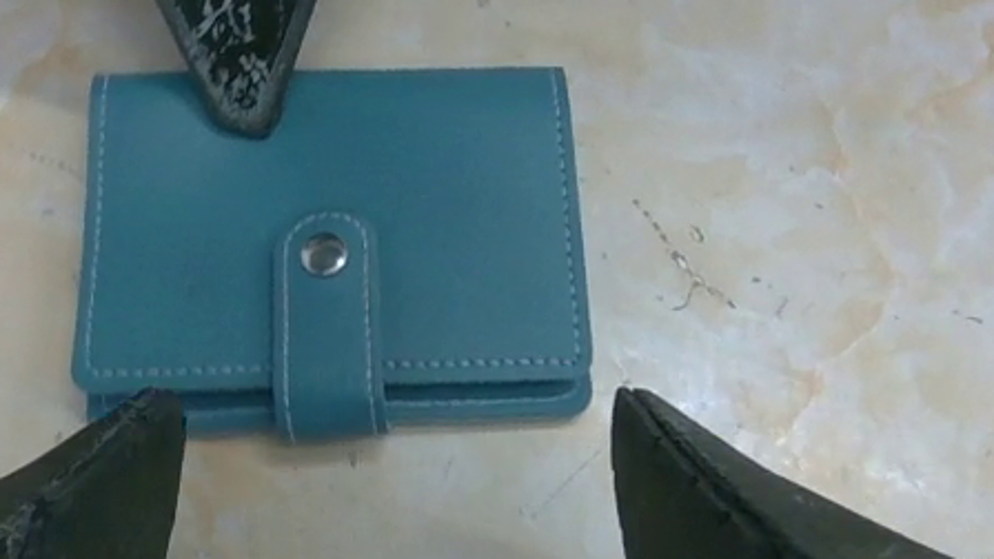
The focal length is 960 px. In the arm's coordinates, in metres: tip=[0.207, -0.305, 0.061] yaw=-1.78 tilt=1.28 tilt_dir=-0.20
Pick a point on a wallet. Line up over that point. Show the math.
Wallet: pixel (333, 287)
Spot straight below the gripper: (405, 486)
Offset right in the picture ~ -0.013 m
Offset up in the picture ~ 0.035 m
Picture right, in the arm's axes = (cos(yaw), sin(yaw)) = (cos(-1.78), sin(-1.78)) = (-0.208, -0.978)
Picture up, in the arm's axes = (-sin(yaw), cos(yaw)) = (0.978, -0.208)
Move = offset right * picture right + offset up * picture up = -0.013 * (-0.208, -0.978) + 0.035 * (0.978, -0.208) = (0.037, 0.005) m
New position = tip + move = (0.207, -0.305) + (0.037, 0.005) = (0.244, -0.300) m
Length of the move = sqrt(0.037**2 + 0.005**2) = 0.037 m
Lined up before the move (within 0.02 m)? 0.037 >= 0.02, so no
